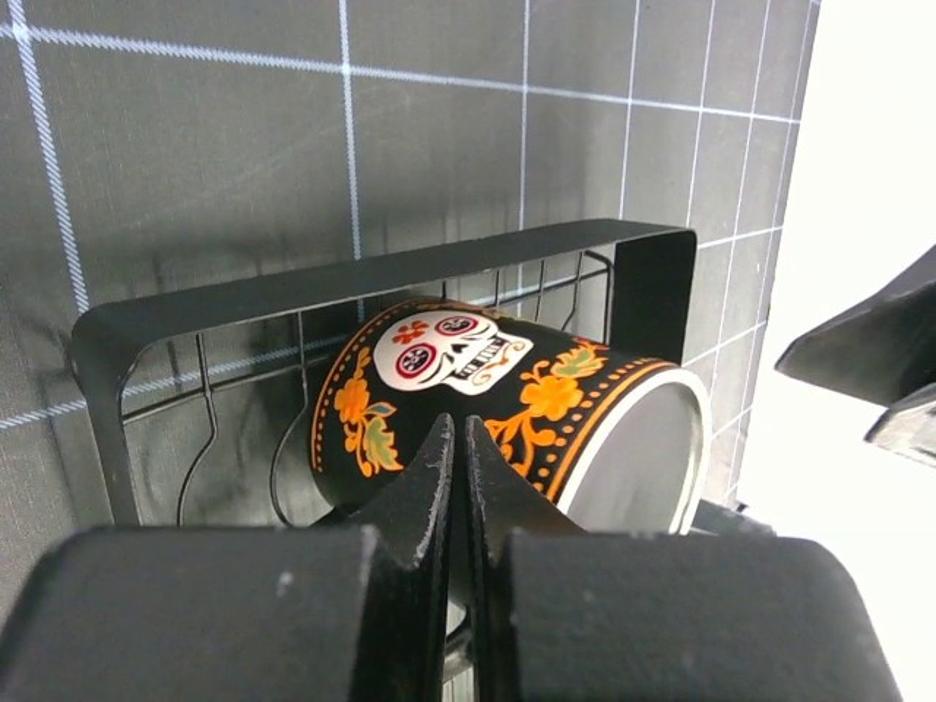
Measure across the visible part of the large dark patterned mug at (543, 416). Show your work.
Real span ~ 14.0 cm
Opposite edges: (318, 399), (709, 429)
Span in the image = sqrt((709 - 318)**2 + (429 - 399)**2) = 392 px
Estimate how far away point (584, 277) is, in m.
0.370
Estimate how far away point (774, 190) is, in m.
0.588
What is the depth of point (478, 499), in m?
0.090
